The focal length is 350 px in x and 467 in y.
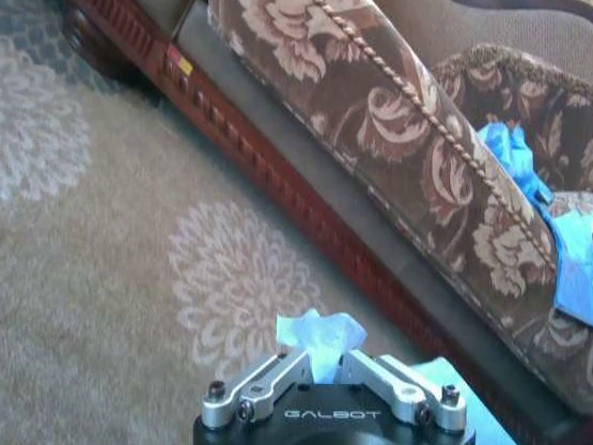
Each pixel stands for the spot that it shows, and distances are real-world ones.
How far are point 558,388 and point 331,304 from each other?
612 mm

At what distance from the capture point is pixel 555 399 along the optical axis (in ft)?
3.170

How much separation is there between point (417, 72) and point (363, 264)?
1.196 feet

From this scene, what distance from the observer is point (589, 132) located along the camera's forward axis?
1.354 meters

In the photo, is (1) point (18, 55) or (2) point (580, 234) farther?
(2) point (580, 234)

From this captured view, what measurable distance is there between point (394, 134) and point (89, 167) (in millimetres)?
574

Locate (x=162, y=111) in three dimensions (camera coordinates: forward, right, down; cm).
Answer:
(88.3, -33.6, -20.8)

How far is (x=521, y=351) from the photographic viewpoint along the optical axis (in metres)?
0.848

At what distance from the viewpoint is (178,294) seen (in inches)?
24.18

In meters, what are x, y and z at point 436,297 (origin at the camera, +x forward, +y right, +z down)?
(0.910, 0.370, 0.149)

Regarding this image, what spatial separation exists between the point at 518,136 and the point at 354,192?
77.8cm

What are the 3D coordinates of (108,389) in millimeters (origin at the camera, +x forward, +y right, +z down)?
(453, -245, 163)

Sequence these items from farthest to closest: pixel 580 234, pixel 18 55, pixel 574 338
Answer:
pixel 580 234 → pixel 574 338 → pixel 18 55

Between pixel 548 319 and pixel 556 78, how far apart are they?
858mm

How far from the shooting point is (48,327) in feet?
1.456

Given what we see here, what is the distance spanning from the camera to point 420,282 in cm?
89.8

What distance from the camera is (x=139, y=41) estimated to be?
0.727 meters

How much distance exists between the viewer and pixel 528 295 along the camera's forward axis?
797mm

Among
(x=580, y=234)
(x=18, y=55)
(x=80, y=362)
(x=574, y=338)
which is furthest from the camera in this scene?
(x=580, y=234)

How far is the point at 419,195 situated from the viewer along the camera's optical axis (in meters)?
0.728

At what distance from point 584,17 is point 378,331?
4.776ft

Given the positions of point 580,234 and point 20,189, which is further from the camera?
point 580,234
